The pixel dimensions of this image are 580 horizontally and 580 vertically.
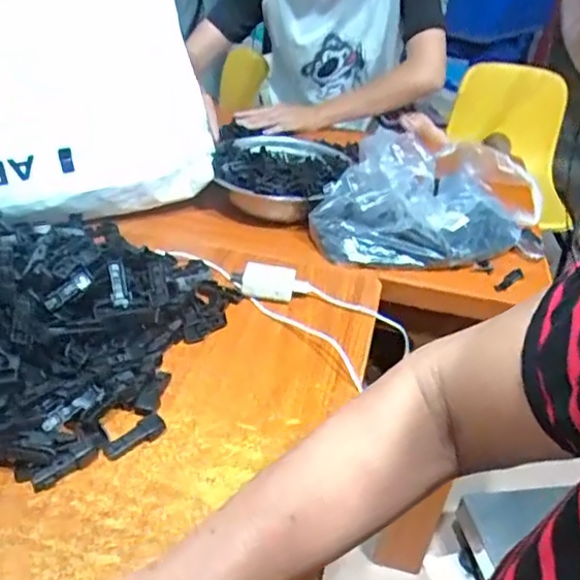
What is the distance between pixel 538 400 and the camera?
300 mm

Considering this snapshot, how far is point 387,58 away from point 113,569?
3.720ft

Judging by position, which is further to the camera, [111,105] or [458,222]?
[111,105]

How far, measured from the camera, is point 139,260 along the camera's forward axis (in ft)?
2.09

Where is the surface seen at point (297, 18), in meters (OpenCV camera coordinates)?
(0.016, -0.570, 1.292)

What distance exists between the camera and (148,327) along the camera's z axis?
1.915 ft

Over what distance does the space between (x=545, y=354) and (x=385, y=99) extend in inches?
36.84

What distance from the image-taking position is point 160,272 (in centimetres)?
64.1

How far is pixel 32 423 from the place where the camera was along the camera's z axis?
1.555ft

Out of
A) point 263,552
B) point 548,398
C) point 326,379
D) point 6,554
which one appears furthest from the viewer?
point 326,379

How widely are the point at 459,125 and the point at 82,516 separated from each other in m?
1.78

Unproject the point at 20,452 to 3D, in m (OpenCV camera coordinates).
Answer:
(-0.200, 0.120, 0.456)

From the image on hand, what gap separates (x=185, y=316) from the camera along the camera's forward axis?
61.5cm

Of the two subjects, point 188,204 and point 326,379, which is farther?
point 188,204

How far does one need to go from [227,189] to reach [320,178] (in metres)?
0.13

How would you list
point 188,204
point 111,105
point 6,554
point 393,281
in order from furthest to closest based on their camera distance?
1. point 111,105
2. point 188,204
3. point 393,281
4. point 6,554

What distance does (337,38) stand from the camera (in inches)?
49.06

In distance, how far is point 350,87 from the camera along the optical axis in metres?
1.29

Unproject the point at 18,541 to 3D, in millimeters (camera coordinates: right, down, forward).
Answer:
(-183, 169, 415)

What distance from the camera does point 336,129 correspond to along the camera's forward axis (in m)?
1.15

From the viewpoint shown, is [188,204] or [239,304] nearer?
[239,304]

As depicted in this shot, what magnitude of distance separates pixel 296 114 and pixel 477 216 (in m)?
0.48

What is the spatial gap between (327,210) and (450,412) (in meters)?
0.45
